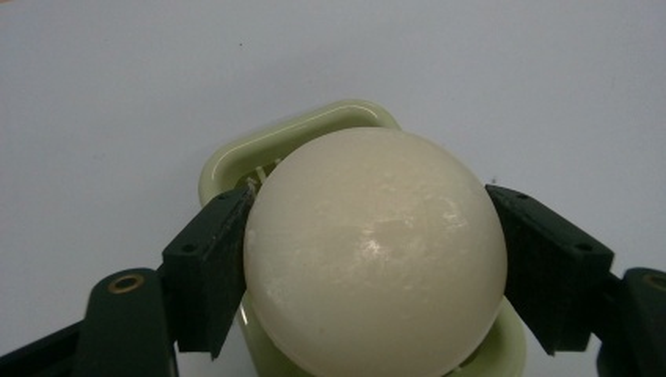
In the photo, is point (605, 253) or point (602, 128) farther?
point (602, 128)

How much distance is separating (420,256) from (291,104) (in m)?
0.133

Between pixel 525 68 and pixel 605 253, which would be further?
pixel 525 68

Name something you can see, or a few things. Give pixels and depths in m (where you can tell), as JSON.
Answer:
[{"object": "pale green dish", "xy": [314, 129]}, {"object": "cream ball", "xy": [374, 255], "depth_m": 0.072}]

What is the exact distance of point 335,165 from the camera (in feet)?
0.273

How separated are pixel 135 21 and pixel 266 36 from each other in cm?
8.3

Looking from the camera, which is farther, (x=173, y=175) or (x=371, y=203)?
(x=173, y=175)

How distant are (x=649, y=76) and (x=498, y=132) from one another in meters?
0.099

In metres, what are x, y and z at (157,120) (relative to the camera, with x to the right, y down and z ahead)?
(-0.093, -0.036, 0.180)

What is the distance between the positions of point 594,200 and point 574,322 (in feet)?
0.402

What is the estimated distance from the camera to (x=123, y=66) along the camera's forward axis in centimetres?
19.5

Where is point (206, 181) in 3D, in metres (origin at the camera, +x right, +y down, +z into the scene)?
(-0.049, -0.003, 0.131)

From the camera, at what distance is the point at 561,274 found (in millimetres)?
69

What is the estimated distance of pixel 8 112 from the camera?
0.182 meters

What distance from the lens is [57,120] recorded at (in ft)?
0.592

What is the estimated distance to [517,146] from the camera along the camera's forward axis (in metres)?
0.174

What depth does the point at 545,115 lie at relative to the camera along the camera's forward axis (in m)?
0.181

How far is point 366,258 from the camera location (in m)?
0.072
